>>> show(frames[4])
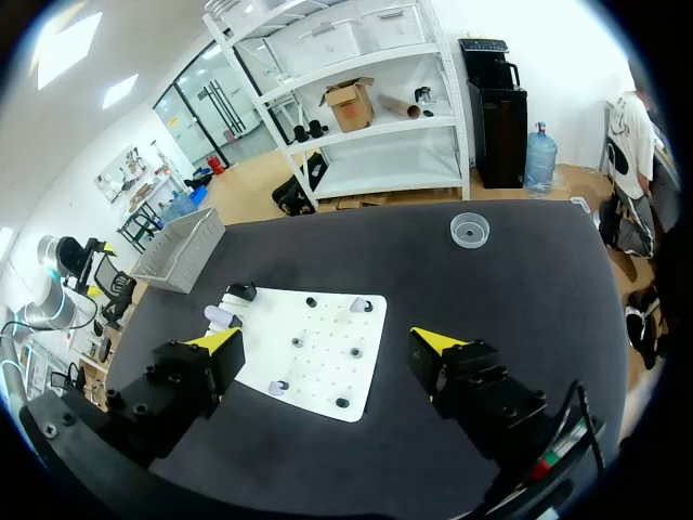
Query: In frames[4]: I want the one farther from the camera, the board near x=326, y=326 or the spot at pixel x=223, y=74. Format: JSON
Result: {"answer": "spot at pixel x=223, y=74"}
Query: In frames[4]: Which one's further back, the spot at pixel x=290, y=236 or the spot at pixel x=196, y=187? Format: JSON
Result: {"answer": "spot at pixel x=196, y=187"}
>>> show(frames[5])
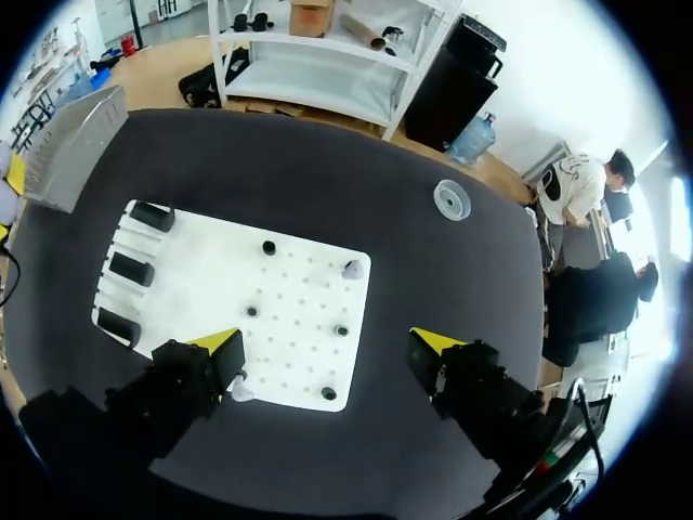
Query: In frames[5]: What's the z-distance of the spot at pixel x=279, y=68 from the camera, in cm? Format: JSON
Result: {"answer_cm": 121.4}
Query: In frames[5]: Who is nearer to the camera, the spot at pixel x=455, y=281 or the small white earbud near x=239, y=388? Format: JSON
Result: {"answer": "small white earbud near x=239, y=388"}
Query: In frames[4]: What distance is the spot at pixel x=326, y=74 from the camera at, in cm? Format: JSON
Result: {"answer_cm": 93.4}
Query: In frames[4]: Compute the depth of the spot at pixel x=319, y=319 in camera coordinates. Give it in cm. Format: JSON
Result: {"answer_cm": 29.6}
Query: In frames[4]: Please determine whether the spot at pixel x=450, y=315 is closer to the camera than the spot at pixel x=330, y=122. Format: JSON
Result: {"answer": true}
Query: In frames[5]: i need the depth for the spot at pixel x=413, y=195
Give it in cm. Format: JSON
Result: {"answer_cm": 27.9}
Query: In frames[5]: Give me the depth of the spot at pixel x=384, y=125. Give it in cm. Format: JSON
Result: {"answer_cm": 121.7}
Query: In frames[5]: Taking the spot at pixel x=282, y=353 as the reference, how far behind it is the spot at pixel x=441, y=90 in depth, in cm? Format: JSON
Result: {"answer_cm": 79.1}
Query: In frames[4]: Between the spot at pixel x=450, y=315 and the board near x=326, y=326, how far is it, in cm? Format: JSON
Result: {"answer_cm": 15.6}
